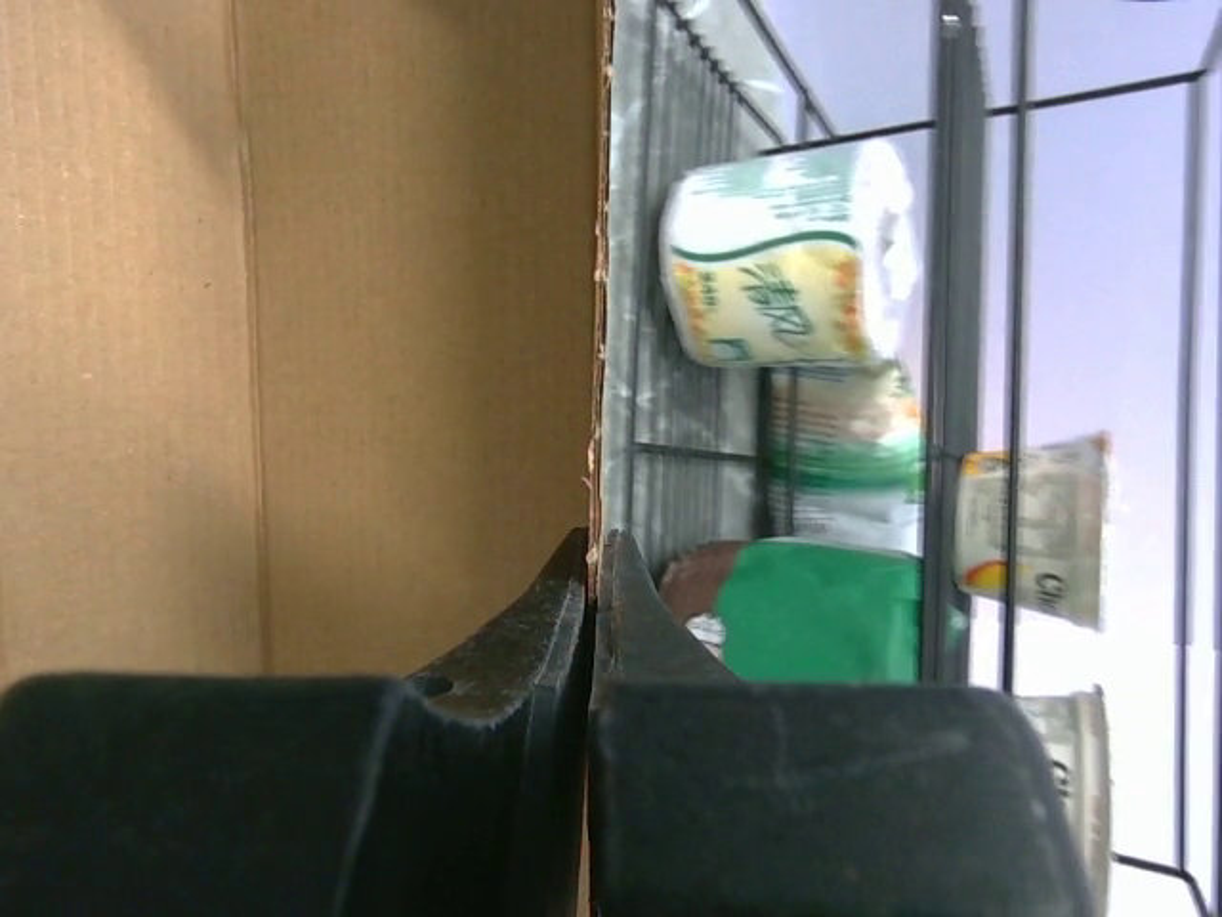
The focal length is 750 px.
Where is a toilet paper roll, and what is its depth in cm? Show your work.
Location: (791, 262)
Endpoints: (781, 155), (797, 364)
Apparent size = √((797 - 781)² + (364 - 155)²) = 210 px
Real size ≈ 9.5 cm
Distance from the camera = focal length · real size / apparent size = 750 · 9.5 / 210 = 33.9 cm
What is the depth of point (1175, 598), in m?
0.656
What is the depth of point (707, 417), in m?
0.440
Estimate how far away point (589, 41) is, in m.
0.149
